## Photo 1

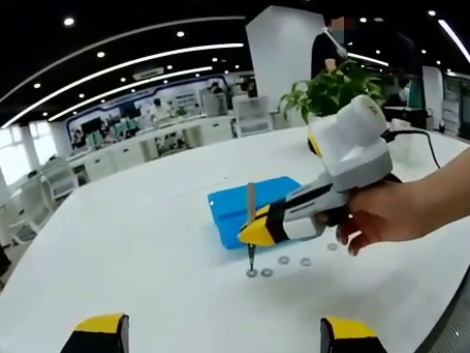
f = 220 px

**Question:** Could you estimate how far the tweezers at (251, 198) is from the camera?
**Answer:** The depth is 25.9 centimeters.

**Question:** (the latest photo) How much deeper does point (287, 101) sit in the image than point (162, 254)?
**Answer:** 44.0 centimeters more distance.

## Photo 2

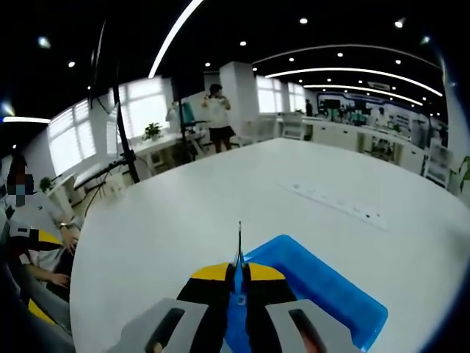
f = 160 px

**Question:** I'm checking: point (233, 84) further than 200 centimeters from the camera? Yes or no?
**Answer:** Yes

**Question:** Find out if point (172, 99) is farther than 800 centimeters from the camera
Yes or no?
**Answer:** No

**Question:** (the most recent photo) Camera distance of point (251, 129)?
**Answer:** Maybe 240.4 centimeters.

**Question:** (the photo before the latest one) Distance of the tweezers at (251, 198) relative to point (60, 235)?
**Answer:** 57.5 centimeters

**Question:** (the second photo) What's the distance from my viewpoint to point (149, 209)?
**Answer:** It's roughly 35.8 centimeters from the lens.

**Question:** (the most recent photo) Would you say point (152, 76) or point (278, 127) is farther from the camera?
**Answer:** Looks like point (152, 76).

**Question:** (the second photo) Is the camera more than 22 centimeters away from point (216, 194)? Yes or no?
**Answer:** Yes

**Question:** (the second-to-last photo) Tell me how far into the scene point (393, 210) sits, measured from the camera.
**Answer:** Roughly 16.4 centimeters from the viewpoint.

